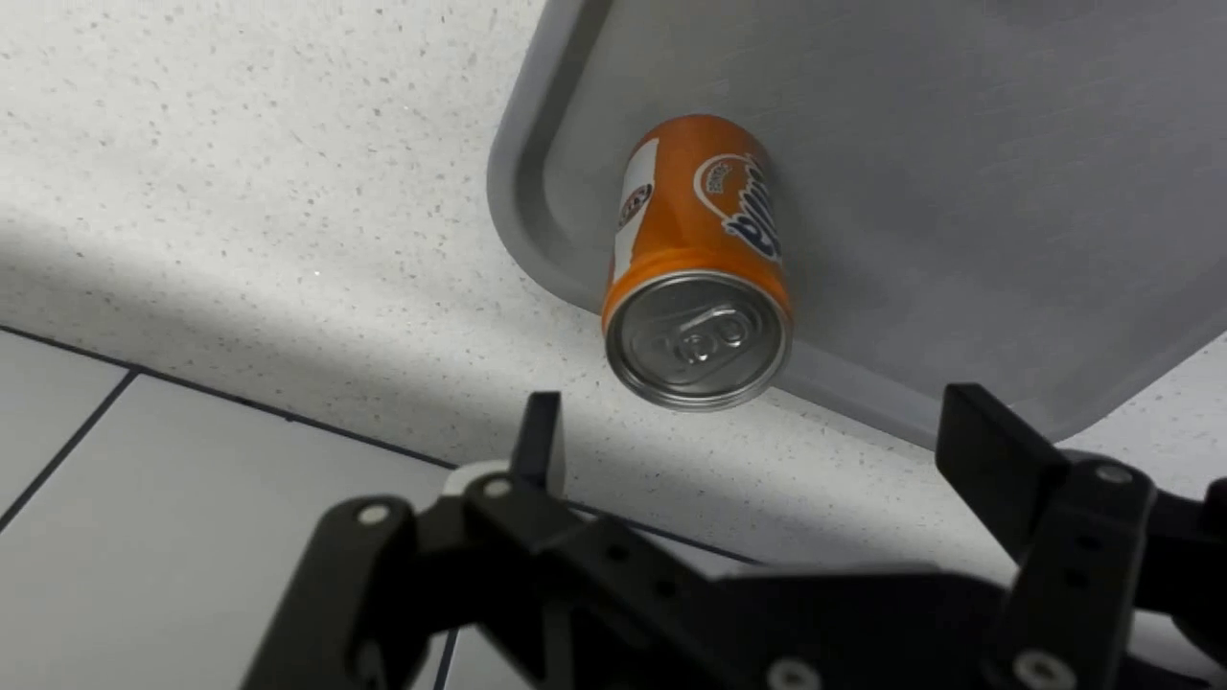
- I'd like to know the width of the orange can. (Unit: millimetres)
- 51 millimetres
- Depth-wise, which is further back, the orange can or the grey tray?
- the grey tray
